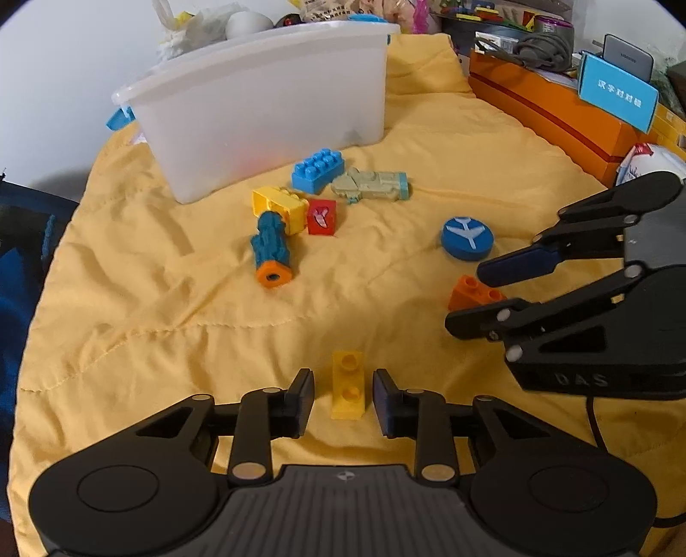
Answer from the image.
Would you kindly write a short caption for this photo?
Robot grippers reach for toy blocks on a yellow cloth.
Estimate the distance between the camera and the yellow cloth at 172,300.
Approximately 204 mm.
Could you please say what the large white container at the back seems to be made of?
Translucent white plastic
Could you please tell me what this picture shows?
A black gripper is positioned around a small yellow block on a yellow cloth, with colourful toy pieces, a large white bin and another black gripper nearby.
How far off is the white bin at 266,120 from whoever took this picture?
Approximately 256 mm.
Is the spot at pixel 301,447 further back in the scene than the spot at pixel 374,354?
No.
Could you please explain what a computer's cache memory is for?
It keeps frequently used data close to the processor so that it can be accessed more quickly.
